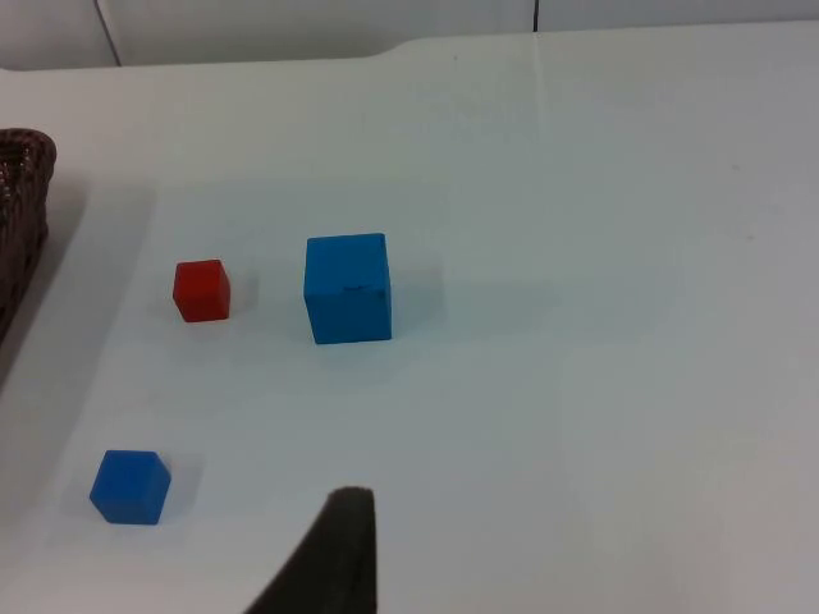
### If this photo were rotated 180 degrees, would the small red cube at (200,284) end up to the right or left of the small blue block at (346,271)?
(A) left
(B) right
B

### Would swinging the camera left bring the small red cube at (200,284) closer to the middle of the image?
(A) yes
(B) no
A

